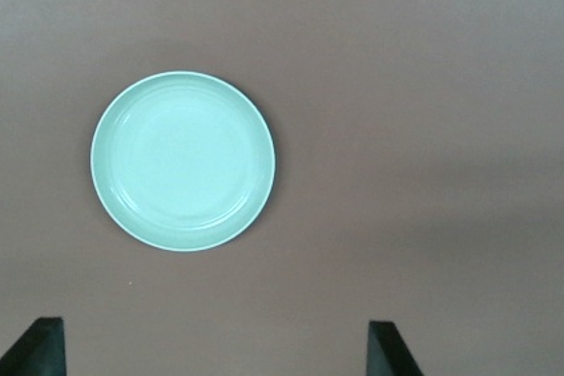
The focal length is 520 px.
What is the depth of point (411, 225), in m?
0.591
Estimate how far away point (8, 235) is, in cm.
59.7
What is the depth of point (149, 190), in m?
0.577
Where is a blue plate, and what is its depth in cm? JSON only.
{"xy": [181, 144], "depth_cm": 56.9}
